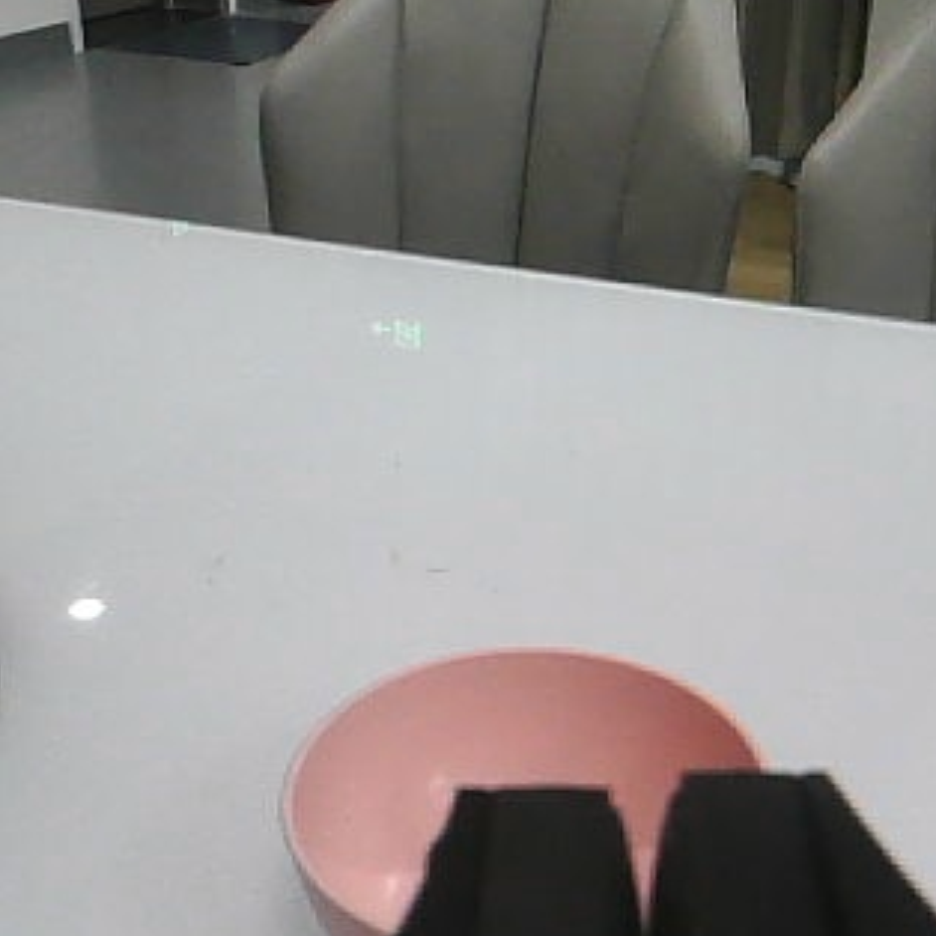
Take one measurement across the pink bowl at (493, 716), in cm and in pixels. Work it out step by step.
Physical span ~ 13.0 cm
Edges: (293, 846), (732, 721)
Apparent span = sqrt((732 - 293)**2 + (846 - 721)**2) = 456 px
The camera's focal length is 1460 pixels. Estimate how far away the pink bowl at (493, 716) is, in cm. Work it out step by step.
Distance = focal length * physical span / apparent span = 1460 * 13.0 / 456 = 41.6 cm
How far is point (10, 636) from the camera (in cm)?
55.8
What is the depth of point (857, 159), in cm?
124.0
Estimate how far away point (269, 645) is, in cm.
56.1
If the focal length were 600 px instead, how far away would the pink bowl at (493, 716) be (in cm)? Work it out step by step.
Distance = focal length * physical span / apparent span = 600 * 13.0 / 456 = 17.1 cm
